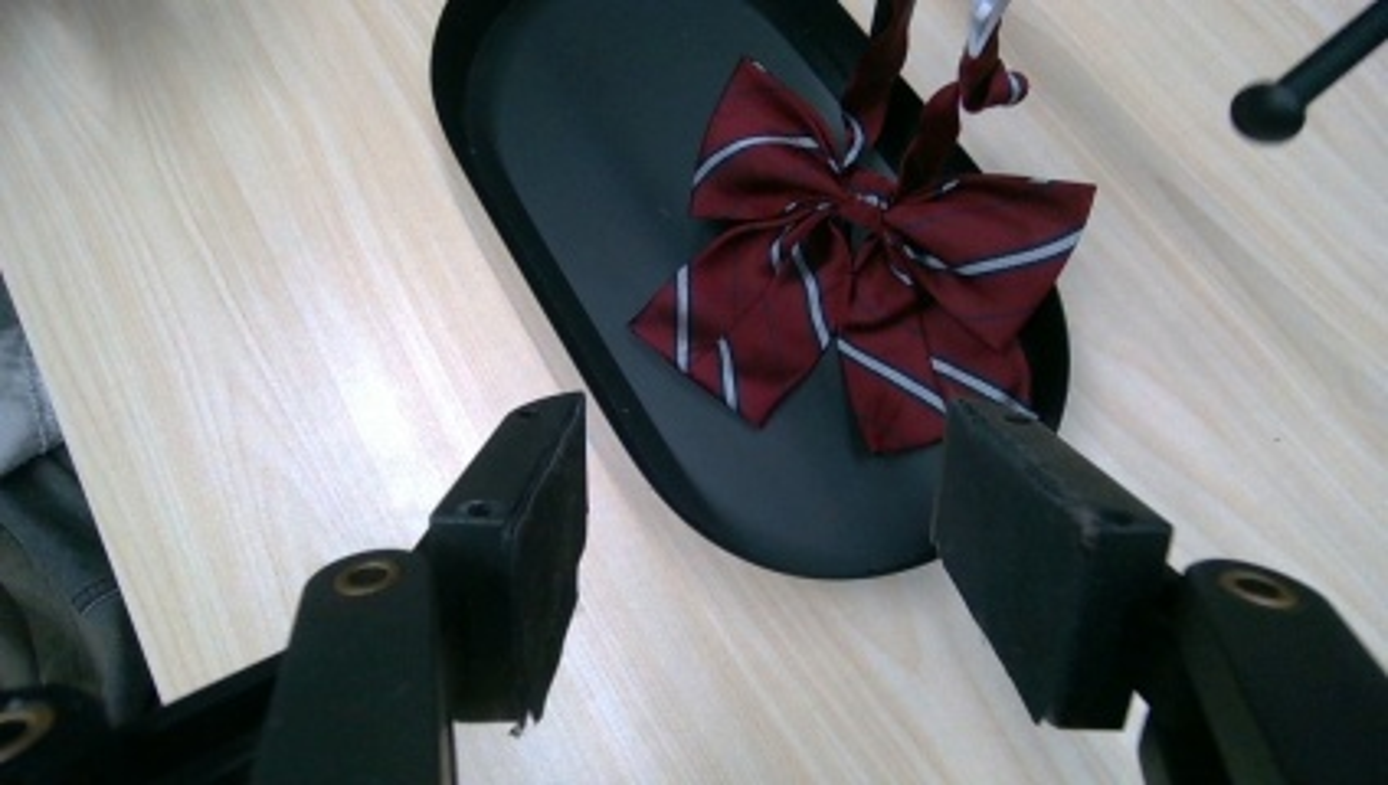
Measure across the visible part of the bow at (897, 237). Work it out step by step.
True span ≈ 12.8 cm
Opposite edges: (697, 162), (1046, 293)
Span in the image = √((1046 - 697)² + (293 - 162)²) = 373 px
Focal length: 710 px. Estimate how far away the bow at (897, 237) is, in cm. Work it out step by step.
Distance from the camera = focal length · true span / span in the image = 710 · 12.8 / 373 = 24.4 cm
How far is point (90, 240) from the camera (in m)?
0.31
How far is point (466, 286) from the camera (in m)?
0.29
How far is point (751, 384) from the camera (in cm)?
26.1
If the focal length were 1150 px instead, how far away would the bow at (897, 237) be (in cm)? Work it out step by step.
Distance from the camera = focal length · true span / span in the image = 1150 · 12.8 / 373 = 39.5 cm
